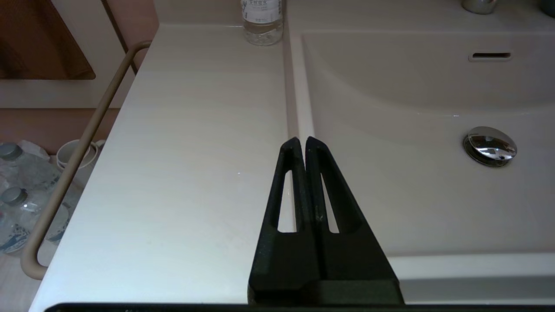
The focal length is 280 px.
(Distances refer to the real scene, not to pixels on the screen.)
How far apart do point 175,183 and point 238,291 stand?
0.134 metres

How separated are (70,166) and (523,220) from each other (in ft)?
1.908

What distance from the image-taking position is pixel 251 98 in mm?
400

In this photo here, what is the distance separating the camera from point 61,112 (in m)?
0.721

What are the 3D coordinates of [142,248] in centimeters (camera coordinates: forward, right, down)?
(25.7, -12.4, 8.2)

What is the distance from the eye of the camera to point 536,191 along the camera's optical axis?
387mm

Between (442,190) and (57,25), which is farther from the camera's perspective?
(57,25)

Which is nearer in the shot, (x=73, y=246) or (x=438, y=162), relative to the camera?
(x=73, y=246)

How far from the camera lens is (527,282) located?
0.700ft

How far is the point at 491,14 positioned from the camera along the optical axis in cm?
44.4

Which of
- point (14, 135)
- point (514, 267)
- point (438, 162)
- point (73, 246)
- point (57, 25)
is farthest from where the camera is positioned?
point (14, 135)

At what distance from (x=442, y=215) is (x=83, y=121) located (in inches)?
33.41

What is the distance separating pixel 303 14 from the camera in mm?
444

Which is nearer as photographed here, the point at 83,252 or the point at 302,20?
the point at 83,252

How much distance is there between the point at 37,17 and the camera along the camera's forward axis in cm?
47.7

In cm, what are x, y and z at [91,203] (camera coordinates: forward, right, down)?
(28.4, -18.9, 4.5)

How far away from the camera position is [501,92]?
0.464m

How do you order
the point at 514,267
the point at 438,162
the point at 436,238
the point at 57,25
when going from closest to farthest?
the point at 514,267, the point at 436,238, the point at 438,162, the point at 57,25

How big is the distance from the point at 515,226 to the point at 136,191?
1.511ft

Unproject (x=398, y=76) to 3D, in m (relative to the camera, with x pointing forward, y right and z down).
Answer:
(0.452, 0.197, -0.133)

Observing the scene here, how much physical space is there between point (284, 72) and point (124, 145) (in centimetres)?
25.1

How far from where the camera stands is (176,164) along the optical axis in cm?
32.0

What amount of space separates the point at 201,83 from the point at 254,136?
0.134 metres
